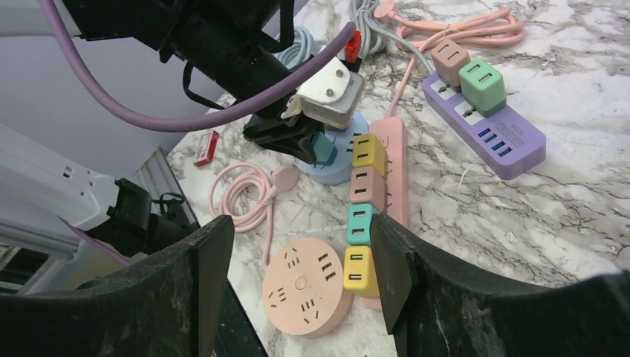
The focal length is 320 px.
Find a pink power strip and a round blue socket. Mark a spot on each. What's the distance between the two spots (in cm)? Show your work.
Pink power strip: pixel (388, 128), depth ~ 40.2 cm
Round blue socket: pixel (331, 174), depth ~ 41.7 cm
Gap across the image ~ 9.0 cm
Depth gap = 41.7 - 40.2 = 1.5 cm
Total distance = sqrt(gap across the image**2 + depth gap**2) = sqrt(9.0**2 + 1.5**2) = 9.1 cm
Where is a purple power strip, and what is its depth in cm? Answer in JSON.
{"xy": [506, 140], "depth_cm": 31.6}
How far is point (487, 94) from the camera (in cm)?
31.0
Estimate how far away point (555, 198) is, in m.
0.300
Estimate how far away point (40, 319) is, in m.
0.045
